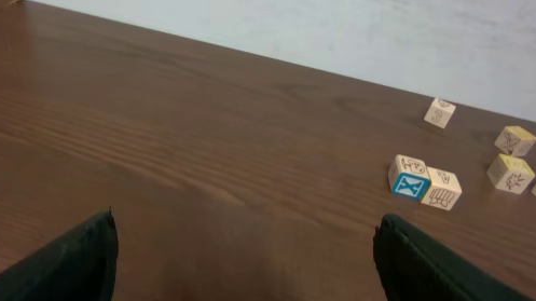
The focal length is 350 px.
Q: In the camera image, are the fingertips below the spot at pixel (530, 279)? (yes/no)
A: No.
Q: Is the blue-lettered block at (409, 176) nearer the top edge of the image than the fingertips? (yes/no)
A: Yes.
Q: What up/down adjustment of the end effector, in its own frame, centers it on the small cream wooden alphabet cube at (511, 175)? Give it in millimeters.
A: 172 mm down.
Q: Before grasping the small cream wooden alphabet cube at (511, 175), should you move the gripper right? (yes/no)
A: yes
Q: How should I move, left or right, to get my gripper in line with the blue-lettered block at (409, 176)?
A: right
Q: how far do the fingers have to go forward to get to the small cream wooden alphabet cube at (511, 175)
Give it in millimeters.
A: Roughly 252 mm.
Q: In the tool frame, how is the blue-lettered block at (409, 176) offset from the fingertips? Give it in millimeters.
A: 166 mm right, 148 mm down, 219 mm forward.
